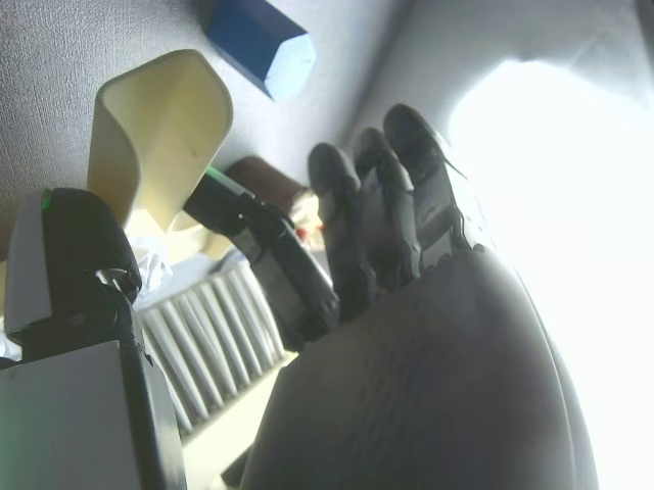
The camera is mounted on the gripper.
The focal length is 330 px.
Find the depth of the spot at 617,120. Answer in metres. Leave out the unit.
0.207

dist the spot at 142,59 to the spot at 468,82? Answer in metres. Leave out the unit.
0.217

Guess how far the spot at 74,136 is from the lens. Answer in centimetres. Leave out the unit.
12.2

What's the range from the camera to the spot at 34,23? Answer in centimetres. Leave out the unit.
9.1

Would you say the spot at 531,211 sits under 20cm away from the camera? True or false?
False.

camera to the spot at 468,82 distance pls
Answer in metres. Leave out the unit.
0.248

